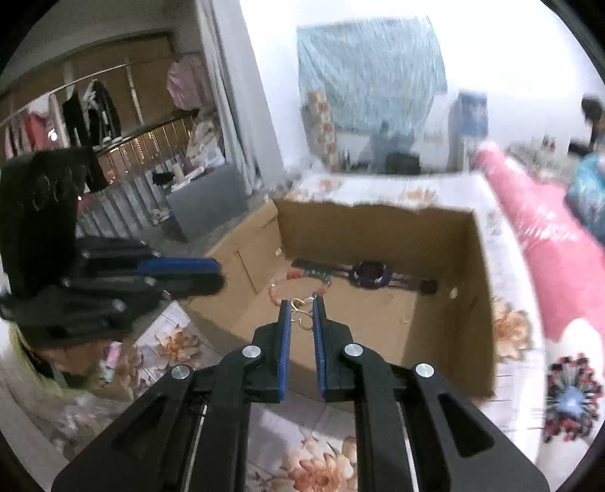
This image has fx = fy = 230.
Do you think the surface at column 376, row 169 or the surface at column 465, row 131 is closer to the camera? the surface at column 465, row 131
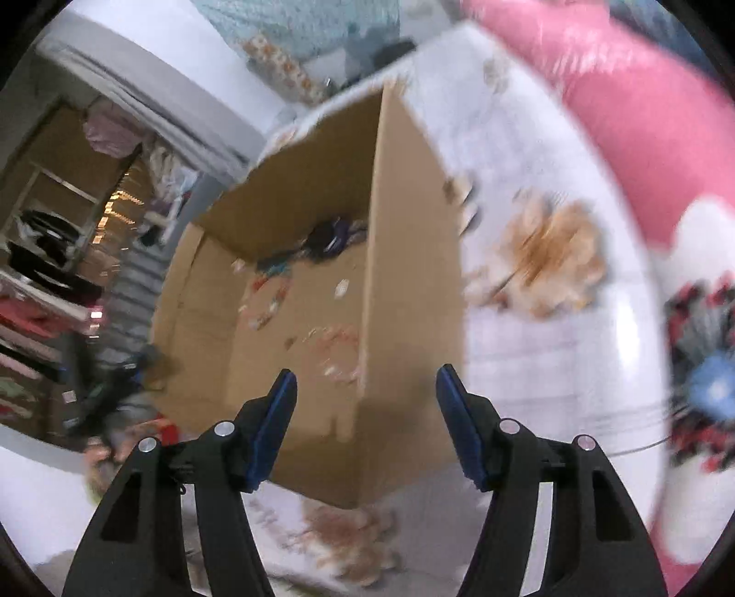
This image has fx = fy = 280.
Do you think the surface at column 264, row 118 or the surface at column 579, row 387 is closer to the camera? the surface at column 579, row 387
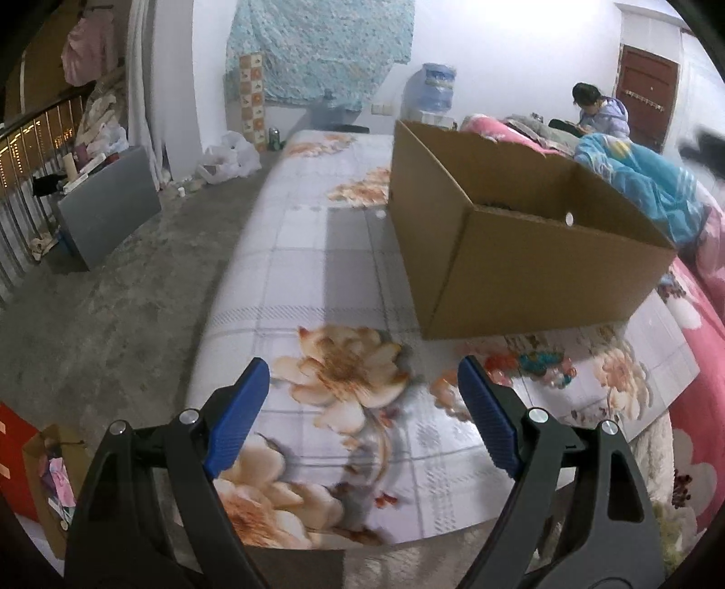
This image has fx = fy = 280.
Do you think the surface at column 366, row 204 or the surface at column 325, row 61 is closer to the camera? the surface at column 366, row 204
